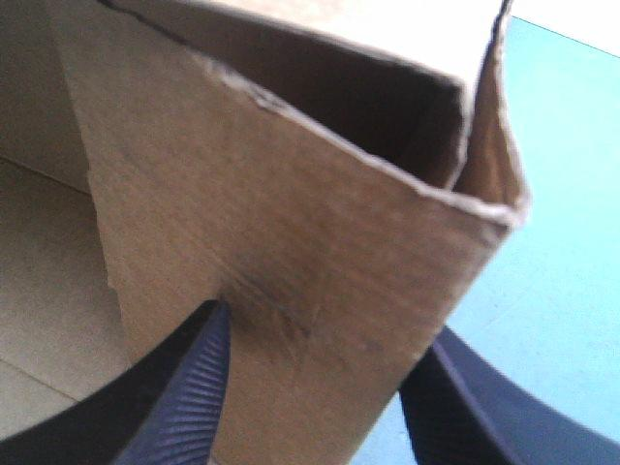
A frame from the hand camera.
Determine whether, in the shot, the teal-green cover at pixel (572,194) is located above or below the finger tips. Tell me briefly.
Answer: In the shot, the teal-green cover at pixel (572,194) is above the finger tips.
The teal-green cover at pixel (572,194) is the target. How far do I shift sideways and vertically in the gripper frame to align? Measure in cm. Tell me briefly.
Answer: It's 17.6 centimetres to the right and 3.3 centimetres down.
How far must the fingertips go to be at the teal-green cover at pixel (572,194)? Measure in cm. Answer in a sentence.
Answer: The distance from the fingertips to the teal-green cover at pixel (572,194) is 27.4 centimetres.
